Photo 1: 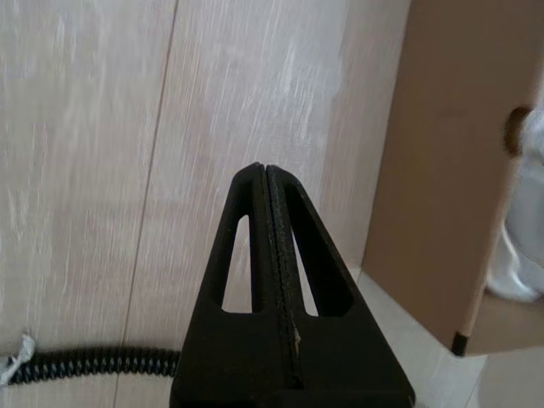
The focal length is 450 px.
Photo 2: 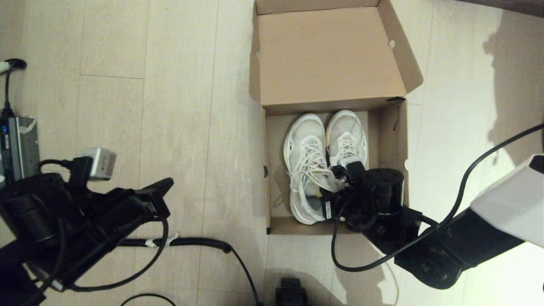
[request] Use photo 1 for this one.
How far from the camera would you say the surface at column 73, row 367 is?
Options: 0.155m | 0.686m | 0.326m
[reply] 0.326m
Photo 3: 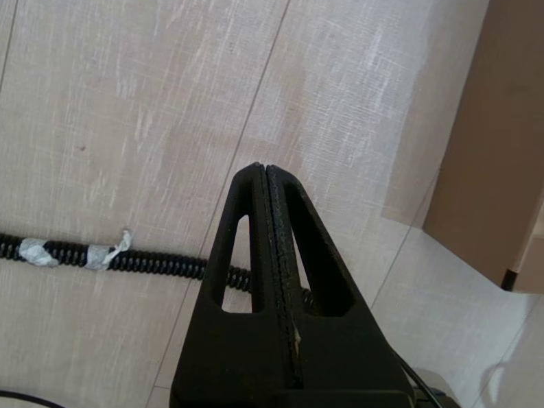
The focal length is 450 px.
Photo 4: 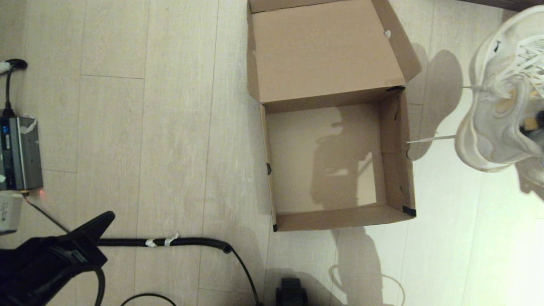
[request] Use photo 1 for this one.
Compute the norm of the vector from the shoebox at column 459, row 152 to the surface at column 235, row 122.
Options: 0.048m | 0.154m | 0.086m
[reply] 0.154m
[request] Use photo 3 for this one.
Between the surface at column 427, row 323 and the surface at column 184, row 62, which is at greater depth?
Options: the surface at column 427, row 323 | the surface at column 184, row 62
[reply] the surface at column 427, row 323
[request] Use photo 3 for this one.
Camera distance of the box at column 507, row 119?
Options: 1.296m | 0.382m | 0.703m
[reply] 0.382m
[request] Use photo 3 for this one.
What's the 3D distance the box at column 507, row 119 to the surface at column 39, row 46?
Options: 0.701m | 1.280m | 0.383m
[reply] 0.383m
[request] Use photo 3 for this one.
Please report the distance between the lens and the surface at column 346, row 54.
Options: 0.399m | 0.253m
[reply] 0.399m
